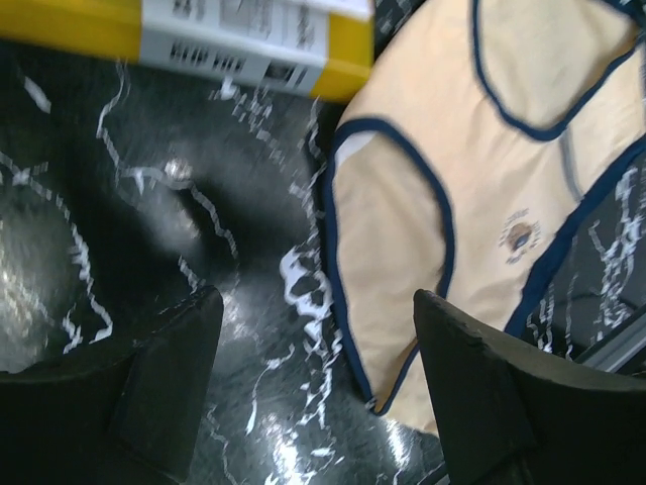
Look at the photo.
Hey, is the hand aimed at the cloth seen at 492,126 to within about 2 inches? True or false?
=> False
How much more forward travel do the fingers need to be level with the cloth in inches?
=> 5 inches
Whether the dark navy edging seen at 359,125 is to the gripper's right. True or false?
=> True
